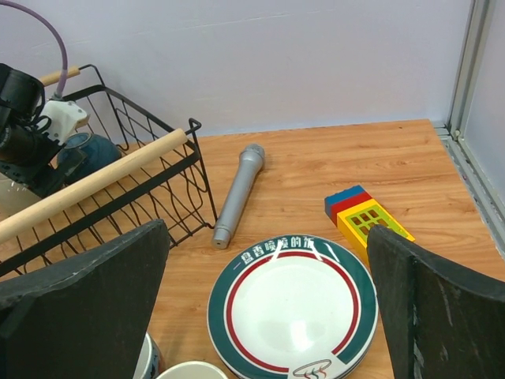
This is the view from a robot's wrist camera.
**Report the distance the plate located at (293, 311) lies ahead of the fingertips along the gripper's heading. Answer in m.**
Roughly 0.065 m.

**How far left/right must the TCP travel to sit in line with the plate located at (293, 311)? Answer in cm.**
From here, 2.3 cm to the right.

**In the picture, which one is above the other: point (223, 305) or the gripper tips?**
The gripper tips appear above point (223, 305) in the picture.

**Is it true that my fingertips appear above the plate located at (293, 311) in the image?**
Yes.

